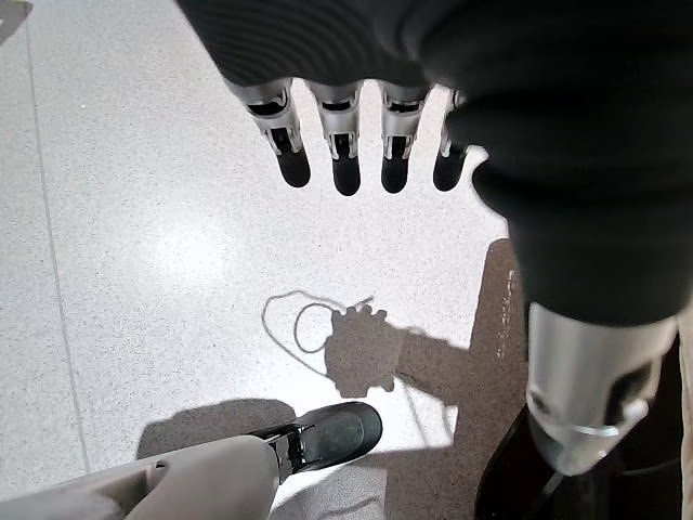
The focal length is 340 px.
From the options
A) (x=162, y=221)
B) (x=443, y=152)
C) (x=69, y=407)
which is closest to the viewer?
(x=443, y=152)

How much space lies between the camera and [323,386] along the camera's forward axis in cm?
46.6

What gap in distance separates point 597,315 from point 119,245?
1.934 feet

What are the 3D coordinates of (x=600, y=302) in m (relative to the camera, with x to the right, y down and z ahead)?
(0.044, 0.004, 0.061)

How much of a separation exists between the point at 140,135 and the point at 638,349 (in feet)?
2.28

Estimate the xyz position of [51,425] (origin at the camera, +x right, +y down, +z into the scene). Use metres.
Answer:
(-0.372, 0.180, 0.416)

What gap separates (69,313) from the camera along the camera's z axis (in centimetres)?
46.3

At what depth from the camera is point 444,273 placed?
523 mm

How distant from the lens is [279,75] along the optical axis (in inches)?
3.29

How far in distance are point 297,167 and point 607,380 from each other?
0.464 feet

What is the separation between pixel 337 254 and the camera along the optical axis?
1.719ft

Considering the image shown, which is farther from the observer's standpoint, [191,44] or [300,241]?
[191,44]

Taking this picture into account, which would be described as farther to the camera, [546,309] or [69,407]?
[69,407]

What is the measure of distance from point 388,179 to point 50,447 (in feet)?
1.68

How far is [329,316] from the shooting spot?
49.3 centimetres

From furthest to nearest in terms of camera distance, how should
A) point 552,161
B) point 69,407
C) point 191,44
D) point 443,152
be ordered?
point 191,44
point 69,407
point 443,152
point 552,161

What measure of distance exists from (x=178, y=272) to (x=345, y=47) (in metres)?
0.49

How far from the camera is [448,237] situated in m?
0.55

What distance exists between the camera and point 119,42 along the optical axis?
2.075ft

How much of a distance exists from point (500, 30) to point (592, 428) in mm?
83

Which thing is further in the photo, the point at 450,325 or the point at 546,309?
the point at 450,325

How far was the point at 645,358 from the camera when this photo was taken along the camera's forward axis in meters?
0.07

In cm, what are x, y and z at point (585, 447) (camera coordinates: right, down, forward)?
(5.7, 4.1, 8.3)
